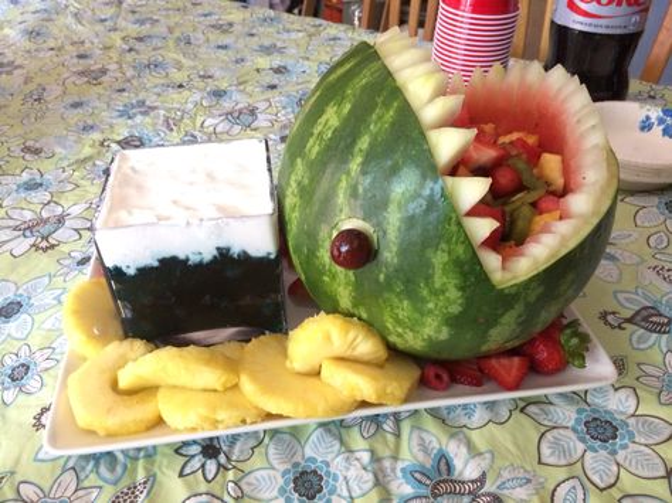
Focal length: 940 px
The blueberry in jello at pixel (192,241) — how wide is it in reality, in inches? 5.2in
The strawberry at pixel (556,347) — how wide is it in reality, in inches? 1.4in
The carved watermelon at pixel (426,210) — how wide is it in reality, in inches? 9.0in
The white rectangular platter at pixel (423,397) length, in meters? 0.411m
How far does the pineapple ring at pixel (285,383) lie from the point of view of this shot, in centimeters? 65.7cm
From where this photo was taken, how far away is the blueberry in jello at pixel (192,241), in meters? 0.663m
